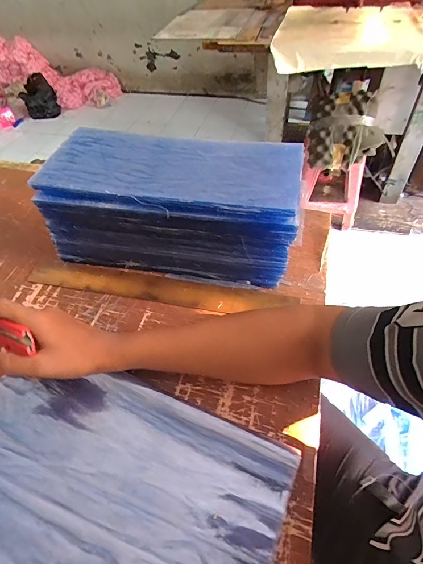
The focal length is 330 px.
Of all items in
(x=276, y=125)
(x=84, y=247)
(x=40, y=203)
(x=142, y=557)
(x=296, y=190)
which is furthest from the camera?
(x=276, y=125)

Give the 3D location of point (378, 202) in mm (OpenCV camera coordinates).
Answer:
(1009, -478, 2009)

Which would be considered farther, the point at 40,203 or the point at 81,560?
the point at 40,203

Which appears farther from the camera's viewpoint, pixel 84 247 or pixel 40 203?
pixel 84 247

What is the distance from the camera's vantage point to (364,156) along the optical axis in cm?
143.5

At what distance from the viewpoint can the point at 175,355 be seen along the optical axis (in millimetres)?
397

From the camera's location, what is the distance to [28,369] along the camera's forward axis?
0.357m

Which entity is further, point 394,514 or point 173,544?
point 394,514

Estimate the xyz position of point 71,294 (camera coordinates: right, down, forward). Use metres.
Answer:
(-0.224, 0.020, 0.534)

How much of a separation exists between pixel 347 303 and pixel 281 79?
154.3cm

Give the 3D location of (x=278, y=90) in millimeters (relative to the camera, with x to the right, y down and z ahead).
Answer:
(350, -1005, 1747)

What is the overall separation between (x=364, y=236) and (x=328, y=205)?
42.1 centimetres

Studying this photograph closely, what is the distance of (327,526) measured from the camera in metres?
0.483

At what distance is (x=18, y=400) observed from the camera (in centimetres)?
41.2

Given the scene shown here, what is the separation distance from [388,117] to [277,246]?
1.601m

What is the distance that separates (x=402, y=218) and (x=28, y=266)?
1.965 meters

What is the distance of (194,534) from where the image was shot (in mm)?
327

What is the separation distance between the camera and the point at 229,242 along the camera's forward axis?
471mm

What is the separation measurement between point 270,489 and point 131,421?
6.77 inches

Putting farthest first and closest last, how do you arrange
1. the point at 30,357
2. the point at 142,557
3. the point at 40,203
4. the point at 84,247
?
the point at 84,247 > the point at 40,203 > the point at 30,357 > the point at 142,557

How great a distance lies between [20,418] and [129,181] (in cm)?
33.0

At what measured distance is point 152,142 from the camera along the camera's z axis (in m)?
0.533

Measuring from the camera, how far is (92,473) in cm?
36.0
